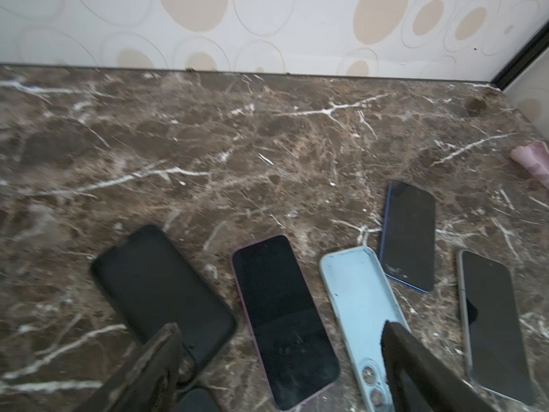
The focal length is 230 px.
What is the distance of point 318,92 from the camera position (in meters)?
0.44

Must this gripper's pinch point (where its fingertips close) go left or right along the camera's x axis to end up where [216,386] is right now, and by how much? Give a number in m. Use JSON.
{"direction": "left", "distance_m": 0.054}

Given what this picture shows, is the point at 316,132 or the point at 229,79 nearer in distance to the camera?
the point at 316,132

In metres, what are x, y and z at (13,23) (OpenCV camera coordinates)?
(-0.375, -0.246, 0.344)

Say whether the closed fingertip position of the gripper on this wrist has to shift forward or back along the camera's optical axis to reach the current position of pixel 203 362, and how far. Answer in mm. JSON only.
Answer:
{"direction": "forward", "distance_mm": 119}

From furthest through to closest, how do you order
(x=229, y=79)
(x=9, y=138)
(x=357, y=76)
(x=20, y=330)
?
(x=357, y=76) → (x=229, y=79) → (x=9, y=138) → (x=20, y=330)

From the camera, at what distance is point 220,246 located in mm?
269

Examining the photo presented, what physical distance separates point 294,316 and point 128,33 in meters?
0.47

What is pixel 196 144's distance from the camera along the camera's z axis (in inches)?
13.12

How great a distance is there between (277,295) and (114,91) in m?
0.37

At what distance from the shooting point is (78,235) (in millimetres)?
252

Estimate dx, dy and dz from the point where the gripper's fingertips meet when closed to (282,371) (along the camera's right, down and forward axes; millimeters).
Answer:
(5, 93, 121)

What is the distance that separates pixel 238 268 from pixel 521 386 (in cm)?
32.8

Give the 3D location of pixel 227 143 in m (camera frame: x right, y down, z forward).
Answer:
(-0.069, -0.086, 0.343)

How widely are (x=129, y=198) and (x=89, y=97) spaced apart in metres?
0.18

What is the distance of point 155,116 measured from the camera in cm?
34.6

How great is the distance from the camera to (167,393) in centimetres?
8.5

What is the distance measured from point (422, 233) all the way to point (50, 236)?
441 millimetres

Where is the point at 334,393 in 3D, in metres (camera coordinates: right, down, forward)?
(0.057, 0.167, 0.218)

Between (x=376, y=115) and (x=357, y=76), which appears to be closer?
(x=376, y=115)

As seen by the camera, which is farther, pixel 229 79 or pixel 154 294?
pixel 229 79

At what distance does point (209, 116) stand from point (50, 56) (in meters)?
0.28

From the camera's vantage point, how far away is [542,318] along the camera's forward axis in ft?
0.93

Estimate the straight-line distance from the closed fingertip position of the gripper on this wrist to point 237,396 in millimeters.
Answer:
160

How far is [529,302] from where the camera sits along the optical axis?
0.29 meters

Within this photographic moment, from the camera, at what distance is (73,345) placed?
0.21 m

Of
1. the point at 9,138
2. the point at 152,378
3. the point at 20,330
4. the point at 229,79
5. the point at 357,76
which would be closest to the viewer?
the point at 152,378
